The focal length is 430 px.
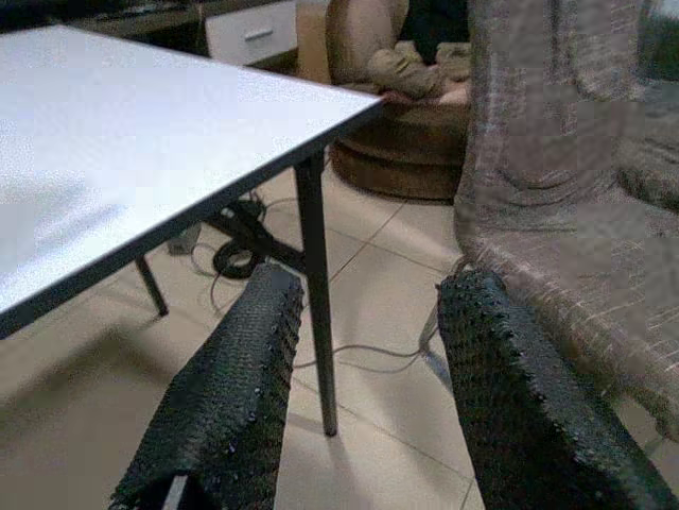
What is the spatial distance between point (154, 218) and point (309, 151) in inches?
6.31

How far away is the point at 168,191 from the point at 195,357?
0.273 meters

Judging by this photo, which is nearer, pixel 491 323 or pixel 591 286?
pixel 491 323

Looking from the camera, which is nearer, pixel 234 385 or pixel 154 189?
pixel 234 385

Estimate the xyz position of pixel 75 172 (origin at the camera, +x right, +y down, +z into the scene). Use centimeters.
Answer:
(-20.5, -5.9, 33.8)

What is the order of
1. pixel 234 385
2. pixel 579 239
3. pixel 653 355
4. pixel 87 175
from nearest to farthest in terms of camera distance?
pixel 234 385 < pixel 87 175 < pixel 653 355 < pixel 579 239

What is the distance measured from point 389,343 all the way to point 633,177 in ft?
2.113

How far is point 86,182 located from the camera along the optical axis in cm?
32.7

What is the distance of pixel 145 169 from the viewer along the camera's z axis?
34.1cm

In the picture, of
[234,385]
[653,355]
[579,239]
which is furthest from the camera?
[579,239]

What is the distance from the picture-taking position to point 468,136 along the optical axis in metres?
0.693

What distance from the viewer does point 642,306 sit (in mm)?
588

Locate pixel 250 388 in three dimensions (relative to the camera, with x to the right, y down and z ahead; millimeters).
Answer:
(-13, 20, 62)

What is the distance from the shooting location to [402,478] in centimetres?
82.4

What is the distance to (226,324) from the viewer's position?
0.238ft

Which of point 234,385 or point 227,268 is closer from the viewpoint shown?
point 234,385

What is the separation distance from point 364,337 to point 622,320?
0.608 meters

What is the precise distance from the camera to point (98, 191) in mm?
315

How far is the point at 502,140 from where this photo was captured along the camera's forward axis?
0.682m

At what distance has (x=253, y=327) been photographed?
72mm

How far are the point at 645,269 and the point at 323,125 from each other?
0.558 m

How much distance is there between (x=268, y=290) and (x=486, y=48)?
2.130 feet

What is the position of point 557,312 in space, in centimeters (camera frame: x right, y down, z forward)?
(30.9, 9.1, 61.0)
